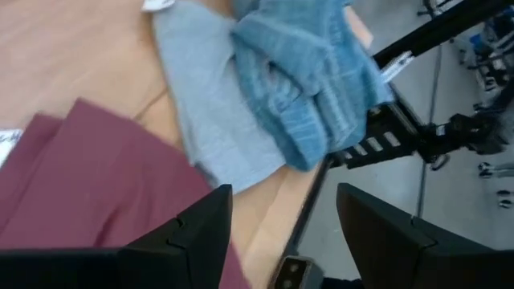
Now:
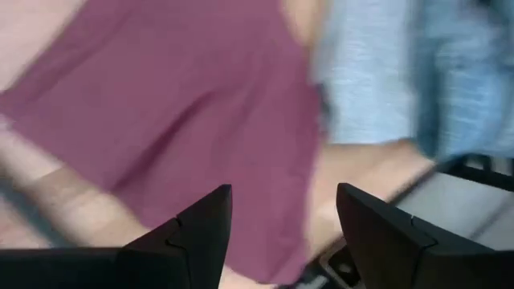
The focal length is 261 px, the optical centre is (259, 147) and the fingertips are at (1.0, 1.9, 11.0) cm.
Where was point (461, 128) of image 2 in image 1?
[309, 143]
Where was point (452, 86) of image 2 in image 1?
[286, 122]
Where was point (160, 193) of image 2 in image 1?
out of view
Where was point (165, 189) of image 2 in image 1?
out of view
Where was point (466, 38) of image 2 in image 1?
[278, 91]
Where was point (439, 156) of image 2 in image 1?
[310, 167]
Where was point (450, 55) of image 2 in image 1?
[275, 104]
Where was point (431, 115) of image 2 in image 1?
[289, 143]
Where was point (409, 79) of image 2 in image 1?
[262, 127]
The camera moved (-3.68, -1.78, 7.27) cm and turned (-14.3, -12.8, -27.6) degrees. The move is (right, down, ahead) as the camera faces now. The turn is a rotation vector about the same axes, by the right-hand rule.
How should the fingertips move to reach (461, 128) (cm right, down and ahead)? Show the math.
Same point in image 1: (309, 143)
Lens distortion: small
Without the rotation = (309, 143) rotated by (14.3, 12.8, 27.6) degrees = (385, 117)
Parallax in x = 385 - 461 = -76 px
Pixels from centre = 385 - 259 = 126 px
Depth = (focal length * move right - pixels from centre * move ahead) / parallax = (261 * (-3.68) - 126 * 7.27) / (-76) = (-960.48 - 916.02) / (-76) = -1876.5 / (-76) = 24.7 cm
Right of the camera ~ 19.4 cm
Down from the camera ~ -1.8 cm
From the fingertips = (right, down, depth) - fingertips = (19.4, -1.8, 24.7) - (1.0, 1.9, 11.0) = (18.4, -3.7, 13.7) cm
Is that point where the fingertips would close? no
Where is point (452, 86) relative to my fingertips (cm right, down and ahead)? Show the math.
Same point in image 1: (286, 122)
Lens distortion: small
Without the rotation = (286, 122) rotated by (14.3, 12.8, 27.6) degrees = (375, 85)
Parallax in x = 375 - 452 = -77 px
Pixels from centre = 375 - 259 = 116 px
Depth = (focal length * move right - pixels from centre * move ahead) / parallax = (261 * (-3.68) - 116 * 7.27) / (-77) = (-960.48 - 843.32) / (-77) = -1803.8 / (-77) = 23.4 cm
Right of the camera ~ 17.6 cm
Down from the camera ~ -5.5 cm
From the fingertips = (right, down, depth) - fingertips = (17.6, -5.5, 23.4) - (1.0, 1.9, 11.0) = (16.6, -7.4, 12.4) cm
Is that point where the fingertips would close? no
